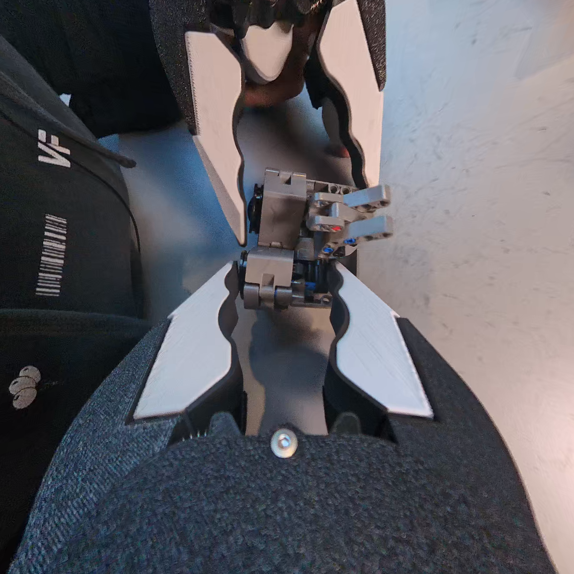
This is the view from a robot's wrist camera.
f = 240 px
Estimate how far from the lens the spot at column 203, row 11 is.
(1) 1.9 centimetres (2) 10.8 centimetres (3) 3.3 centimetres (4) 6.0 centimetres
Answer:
(2) 10.8 centimetres
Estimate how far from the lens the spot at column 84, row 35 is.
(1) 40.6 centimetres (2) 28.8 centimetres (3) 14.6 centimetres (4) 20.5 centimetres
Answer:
(4) 20.5 centimetres
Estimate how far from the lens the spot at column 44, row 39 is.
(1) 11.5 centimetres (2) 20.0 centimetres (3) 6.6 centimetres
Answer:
(2) 20.0 centimetres
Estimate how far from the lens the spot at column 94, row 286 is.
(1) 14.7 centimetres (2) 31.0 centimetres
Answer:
(1) 14.7 centimetres
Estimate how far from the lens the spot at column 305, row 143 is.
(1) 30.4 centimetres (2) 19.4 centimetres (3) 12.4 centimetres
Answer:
(2) 19.4 centimetres
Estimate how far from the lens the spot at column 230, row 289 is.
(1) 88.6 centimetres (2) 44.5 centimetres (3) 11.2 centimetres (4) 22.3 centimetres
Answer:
(3) 11.2 centimetres
